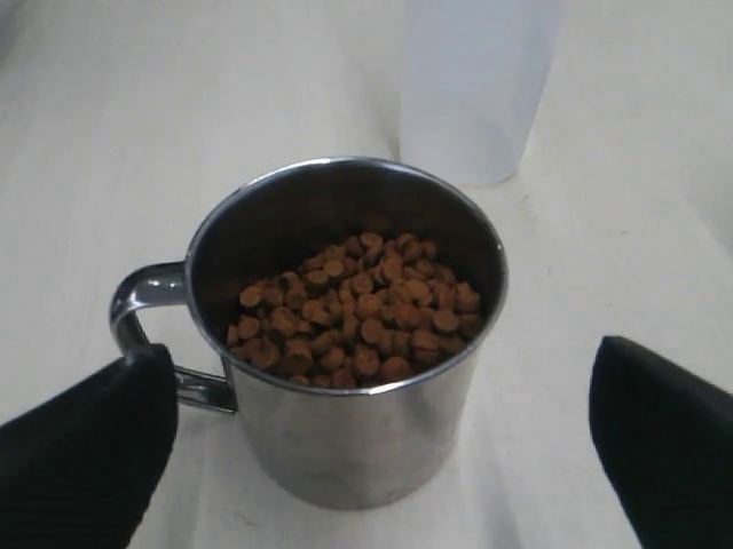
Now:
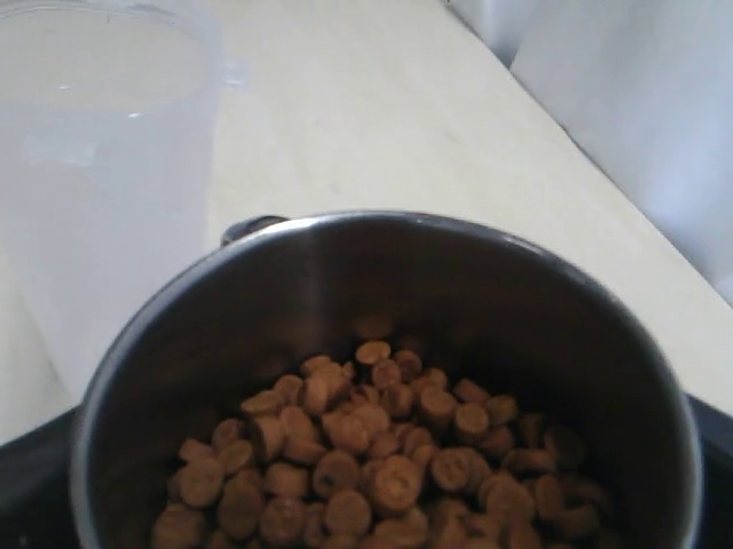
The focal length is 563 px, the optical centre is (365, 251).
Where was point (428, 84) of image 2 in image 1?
out of view
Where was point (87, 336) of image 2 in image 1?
[457, 78]
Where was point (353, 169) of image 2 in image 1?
[645, 24]
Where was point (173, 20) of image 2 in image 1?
out of view
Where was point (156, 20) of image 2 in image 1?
out of view
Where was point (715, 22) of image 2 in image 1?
out of view
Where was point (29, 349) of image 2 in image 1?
[372, 142]
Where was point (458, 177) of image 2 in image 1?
out of view
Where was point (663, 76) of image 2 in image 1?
out of view
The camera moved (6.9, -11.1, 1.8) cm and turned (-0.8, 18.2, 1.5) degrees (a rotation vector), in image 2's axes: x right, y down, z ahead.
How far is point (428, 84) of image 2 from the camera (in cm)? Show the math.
In image 1: out of view, so can't triangulate
Estimated depth ≈ 55.5 cm
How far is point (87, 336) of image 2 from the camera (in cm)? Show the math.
In image 1: (457, 78)
Lens distortion: small
Without the rotation = (457, 78) rotated by (0.8, -18.2, -1.5) degrees = (272, 69)
Shift in y = 69 - 336 = -267 px
Pixels from centre = 69 - 251 = -182 px
Depth = (focal length × move down - pixels from centre × move ahead) / shift = (563 × (-11.1) - (-182) × 1.8) / (-267) = (-6249.3 - (-327.6)) / (-267) = -5921.7 / (-267) = 22.2 cm
